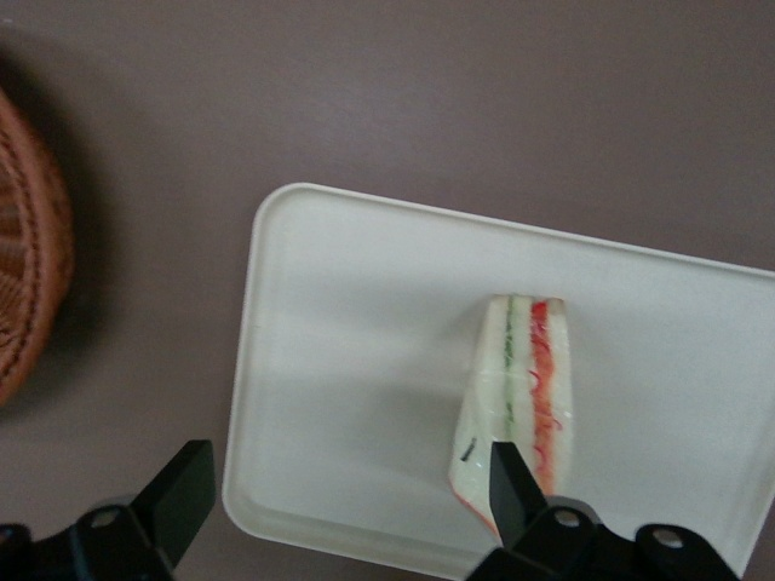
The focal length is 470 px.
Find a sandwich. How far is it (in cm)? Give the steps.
Position in the image: (523, 389)
Edges: (461, 406), (573, 422)
Size in the image = sqrt((573 - 461)^2 + (422 - 406)^2) = 113 px
True size: about 6.6 cm
Depth = focal length * true size / size in the image = 470 * 6.6 / 113 = 27.5 cm
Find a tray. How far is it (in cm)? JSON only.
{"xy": [339, 363], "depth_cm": 32.9}
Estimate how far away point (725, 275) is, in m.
0.298
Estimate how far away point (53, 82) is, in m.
0.307
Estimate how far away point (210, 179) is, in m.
0.313
